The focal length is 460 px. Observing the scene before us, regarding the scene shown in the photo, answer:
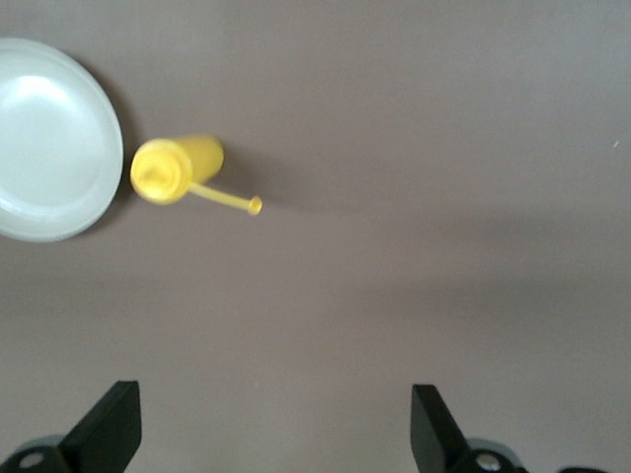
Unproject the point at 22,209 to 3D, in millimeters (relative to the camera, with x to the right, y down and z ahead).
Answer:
(-318, -29, 492)

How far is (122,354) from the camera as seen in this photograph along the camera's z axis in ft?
1.84

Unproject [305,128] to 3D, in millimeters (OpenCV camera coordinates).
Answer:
(-11, -112, 476)

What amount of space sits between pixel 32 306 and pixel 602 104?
0.67 meters

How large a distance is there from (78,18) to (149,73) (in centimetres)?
8.4

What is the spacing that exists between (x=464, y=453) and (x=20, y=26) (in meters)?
0.53

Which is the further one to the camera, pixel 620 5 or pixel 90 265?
pixel 90 265

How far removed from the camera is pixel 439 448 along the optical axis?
11.7 cm

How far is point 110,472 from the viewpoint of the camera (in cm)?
12.9

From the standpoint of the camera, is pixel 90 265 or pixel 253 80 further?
pixel 90 265

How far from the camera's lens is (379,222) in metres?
0.51

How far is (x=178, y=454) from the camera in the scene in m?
0.61

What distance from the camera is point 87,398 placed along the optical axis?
579 mm

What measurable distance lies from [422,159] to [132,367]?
0.42 metres

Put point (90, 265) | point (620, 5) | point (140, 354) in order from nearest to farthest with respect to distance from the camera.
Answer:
1. point (620, 5)
2. point (90, 265)
3. point (140, 354)

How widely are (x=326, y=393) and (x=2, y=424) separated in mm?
420

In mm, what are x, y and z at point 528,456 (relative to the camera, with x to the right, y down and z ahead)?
(277, 287, 606)

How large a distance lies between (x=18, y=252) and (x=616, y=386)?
2.401 ft

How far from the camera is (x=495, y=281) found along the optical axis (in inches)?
20.85

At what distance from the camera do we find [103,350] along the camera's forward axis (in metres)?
0.56

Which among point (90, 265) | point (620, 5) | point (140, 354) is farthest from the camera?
point (140, 354)

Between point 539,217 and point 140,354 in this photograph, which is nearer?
point 539,217

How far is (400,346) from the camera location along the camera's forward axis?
555 millimetres
